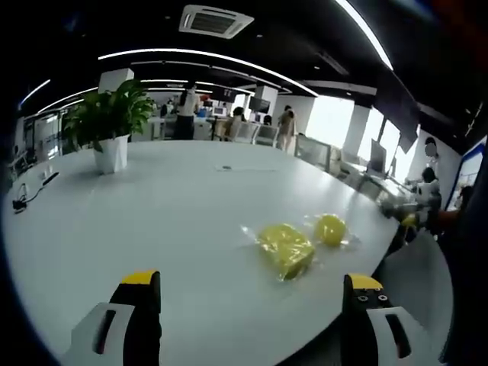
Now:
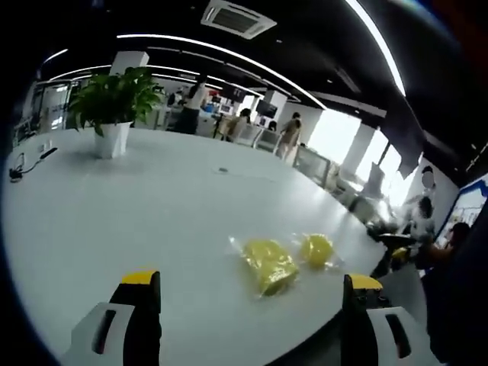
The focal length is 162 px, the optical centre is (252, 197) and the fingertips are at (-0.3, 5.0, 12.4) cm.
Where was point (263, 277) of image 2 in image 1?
[282, 260]
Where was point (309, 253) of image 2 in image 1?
[323, 233]
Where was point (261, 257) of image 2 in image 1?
[277, 241]
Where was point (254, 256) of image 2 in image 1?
[269, 241]
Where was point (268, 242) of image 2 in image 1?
[282, 226]
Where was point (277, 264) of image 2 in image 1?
[294, 246]
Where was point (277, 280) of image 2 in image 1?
[298, 261]
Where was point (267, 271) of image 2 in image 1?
[285, 254]
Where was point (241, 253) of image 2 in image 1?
[256, 240]
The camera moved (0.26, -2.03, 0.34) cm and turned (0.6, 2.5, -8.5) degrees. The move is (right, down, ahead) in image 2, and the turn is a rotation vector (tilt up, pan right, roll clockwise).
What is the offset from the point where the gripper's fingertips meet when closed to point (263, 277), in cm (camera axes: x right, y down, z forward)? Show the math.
In image 1: (282, 260)
Lens distortion: too large to triangulate
Depth by eye ≈ 23.3 cm
Right of the camera ≈ 1.8 cm
Down from the camera ≈ 12.8 cm
From the fingertips = (right, down, depth) - fingertips = (1.8, 12.8, 23.3) - (-0.3, 5.0, 12.4) = (2.1, 7.8, 10.9) cm
Between the fingers? no
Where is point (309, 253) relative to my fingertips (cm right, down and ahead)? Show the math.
In image 1: (323, 233)
Lens distortion: small
Corrected for the turn = (323, 233) rotated by (-0.6, -2.5, 8.5) degrees = (309, 244)
Disparity in y = 244 - 253 = -9 px, too small to triangulate
Depth by eye ≈ 34.0 cm
Right of the camera ≈ 13.1 cm
Down from the camera ≈ 12.9 cm
From the fingertips = (right, down, depth) - fingertips = (13.1, 12.9, 34.0) - (-0.3, 5.0, 12.4) = (13.4, 7.9, 21.6) cm
Between the fingers? no
